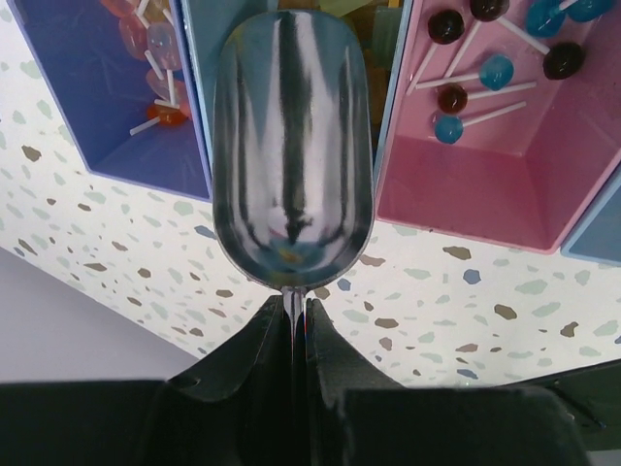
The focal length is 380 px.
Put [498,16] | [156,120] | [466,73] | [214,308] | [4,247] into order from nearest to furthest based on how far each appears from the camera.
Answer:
[498,16] < [466,73] < [156,120] < [214,308] < [4,247]

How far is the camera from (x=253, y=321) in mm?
111

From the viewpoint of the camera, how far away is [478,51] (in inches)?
6.60

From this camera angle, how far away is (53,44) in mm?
164

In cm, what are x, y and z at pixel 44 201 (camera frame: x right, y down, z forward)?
(-25.9, -3.3, 35.5)

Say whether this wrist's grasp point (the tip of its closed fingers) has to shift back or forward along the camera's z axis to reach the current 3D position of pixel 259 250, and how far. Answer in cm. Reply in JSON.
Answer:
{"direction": "back", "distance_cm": 3.1}

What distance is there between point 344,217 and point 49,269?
0.48 m

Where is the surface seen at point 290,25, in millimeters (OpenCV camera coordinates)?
(-8, -64, 114)

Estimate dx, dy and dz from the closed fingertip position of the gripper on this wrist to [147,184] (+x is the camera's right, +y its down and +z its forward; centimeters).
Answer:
(-7.4, -4.9, 3.5)

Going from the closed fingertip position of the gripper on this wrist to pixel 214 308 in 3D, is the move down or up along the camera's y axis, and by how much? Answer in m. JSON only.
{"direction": "down", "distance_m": 0.053}

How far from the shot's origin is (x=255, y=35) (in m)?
0.12

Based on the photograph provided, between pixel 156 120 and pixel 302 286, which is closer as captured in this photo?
pixel 302 286

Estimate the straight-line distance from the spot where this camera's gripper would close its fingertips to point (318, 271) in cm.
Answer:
3.3

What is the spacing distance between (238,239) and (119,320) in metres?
0.46

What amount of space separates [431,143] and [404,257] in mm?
97

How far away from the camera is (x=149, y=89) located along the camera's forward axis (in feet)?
0.70

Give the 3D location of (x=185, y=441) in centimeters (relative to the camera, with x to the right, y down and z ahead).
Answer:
(-1.3, 2.1, 3.8)

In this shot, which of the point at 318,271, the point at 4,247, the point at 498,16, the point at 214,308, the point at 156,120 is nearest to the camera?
the point at 318,271

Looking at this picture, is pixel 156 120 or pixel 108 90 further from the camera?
pixel 156 120

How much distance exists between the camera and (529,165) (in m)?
0.19

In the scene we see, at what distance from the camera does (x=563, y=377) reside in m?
0.32

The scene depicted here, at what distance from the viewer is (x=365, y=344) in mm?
371

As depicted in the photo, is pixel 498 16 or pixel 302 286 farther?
pixel 498 16

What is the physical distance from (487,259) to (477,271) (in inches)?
0.51

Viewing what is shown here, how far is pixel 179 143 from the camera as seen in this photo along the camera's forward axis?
0.21m

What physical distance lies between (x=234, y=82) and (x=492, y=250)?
0.20 meters

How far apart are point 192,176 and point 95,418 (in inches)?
6.65
